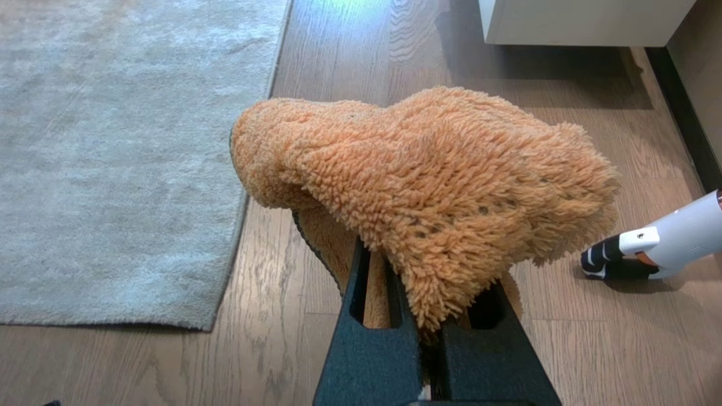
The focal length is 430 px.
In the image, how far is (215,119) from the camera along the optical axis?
95.2 cm

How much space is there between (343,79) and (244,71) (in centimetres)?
24.0

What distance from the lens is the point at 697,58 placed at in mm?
857

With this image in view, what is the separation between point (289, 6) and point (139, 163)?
0.584 metres

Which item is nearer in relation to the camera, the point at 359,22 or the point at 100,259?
the point at 100,259

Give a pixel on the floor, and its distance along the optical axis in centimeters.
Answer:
(615, 341), 68.4 centimeters

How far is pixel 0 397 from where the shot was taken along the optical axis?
67.2 cm

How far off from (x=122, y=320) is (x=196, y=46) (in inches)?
27.20

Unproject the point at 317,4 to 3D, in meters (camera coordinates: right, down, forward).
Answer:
(-0.123, -0.541, 1.163)

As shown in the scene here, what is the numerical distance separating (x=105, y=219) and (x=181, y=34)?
0.538 m

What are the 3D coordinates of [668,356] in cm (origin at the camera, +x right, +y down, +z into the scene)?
(50.7, 25.4, 66.8)

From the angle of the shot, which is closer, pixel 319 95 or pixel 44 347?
pixel 44 347

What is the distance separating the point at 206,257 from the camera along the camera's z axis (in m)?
0.780

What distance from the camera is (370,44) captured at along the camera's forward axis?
3.527 feet

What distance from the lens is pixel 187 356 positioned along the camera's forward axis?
69.5 centimetres

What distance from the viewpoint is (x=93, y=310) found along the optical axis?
73.4 centimetres

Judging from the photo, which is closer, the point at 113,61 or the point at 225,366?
the point at 225,366

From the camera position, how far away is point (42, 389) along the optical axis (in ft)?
2.216
